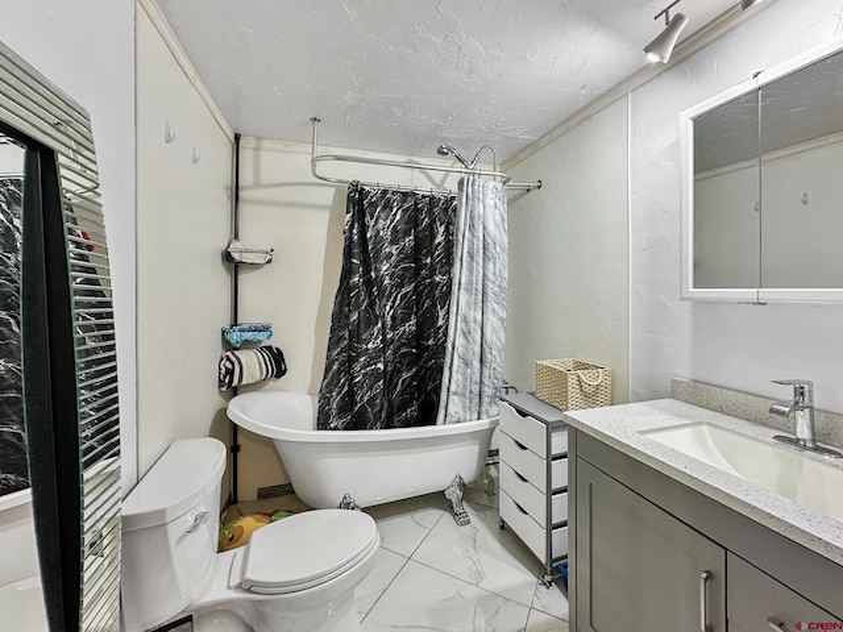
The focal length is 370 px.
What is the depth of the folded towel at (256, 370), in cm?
212.5
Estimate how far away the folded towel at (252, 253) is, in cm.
219.5
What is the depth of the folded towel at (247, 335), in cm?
219.7
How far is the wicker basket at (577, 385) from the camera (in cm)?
177.4
